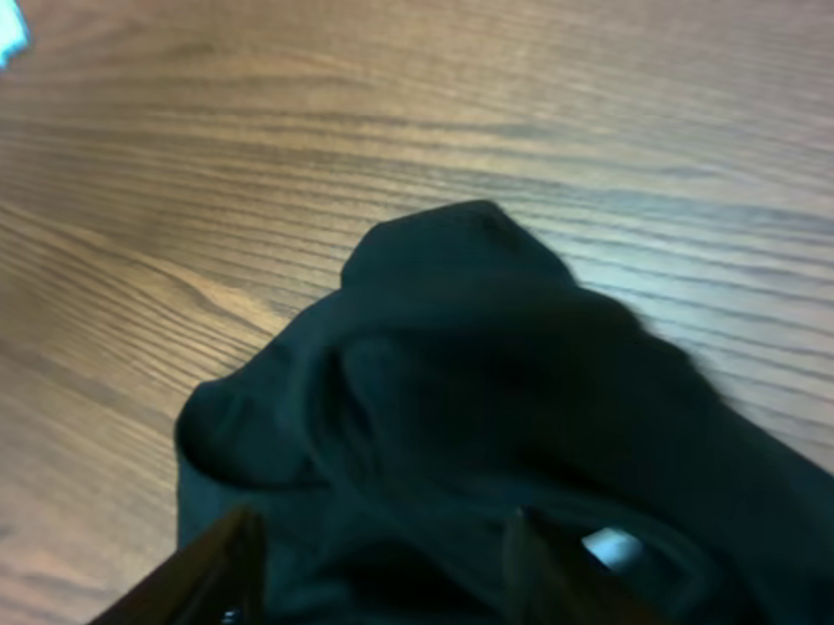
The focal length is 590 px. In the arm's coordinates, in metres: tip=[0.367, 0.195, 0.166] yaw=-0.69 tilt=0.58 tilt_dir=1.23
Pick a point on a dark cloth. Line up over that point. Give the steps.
Dark cloth: at (465, 395)
Going straight down, the gripper lands at: (464, 445)
Error right in the image: about 0.001 m
Error up in the image: about 0.021 m
Image right, in the arm's axes = (cos(yaw), sin(yaw)) = (cos(-0.69), sin(-0.69)) = (0.771, -0.637)
Image up, in the arm's axes = (-sin(yaw), cos(yaw)) = (0.637, 0.771)
Move = error right * image right + error up * image up = 0.001 * (0.771, -0.637) + 0.021 * (0.637, 0.771) = (0.014, 0.016) m
New position = tip + move = (0.367, 0.195) + (0.014, 0.016) = (0.381, 0.211) m
Length of the move = sqrt(0.014^2 + 0.016^2) = 0.021 m
Lined up already (within 0.02 m)? 0.021 >= 0.02, so no
